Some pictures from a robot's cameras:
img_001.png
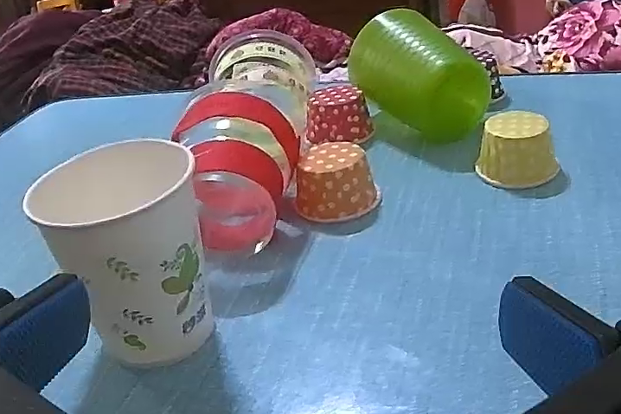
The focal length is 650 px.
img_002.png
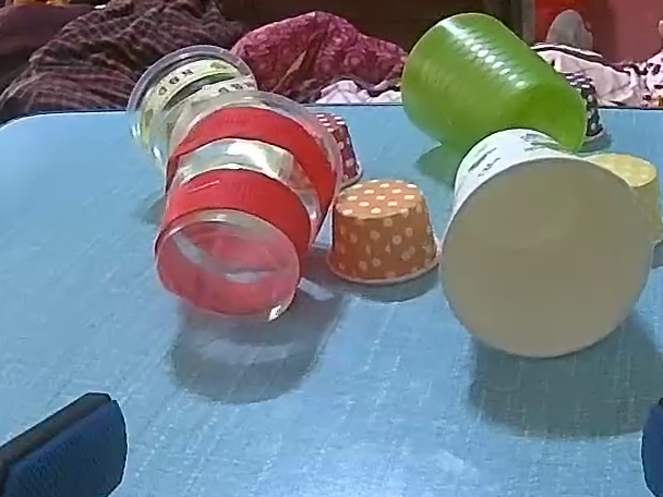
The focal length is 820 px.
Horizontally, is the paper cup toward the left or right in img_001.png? left
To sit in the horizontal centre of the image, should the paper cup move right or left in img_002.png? left
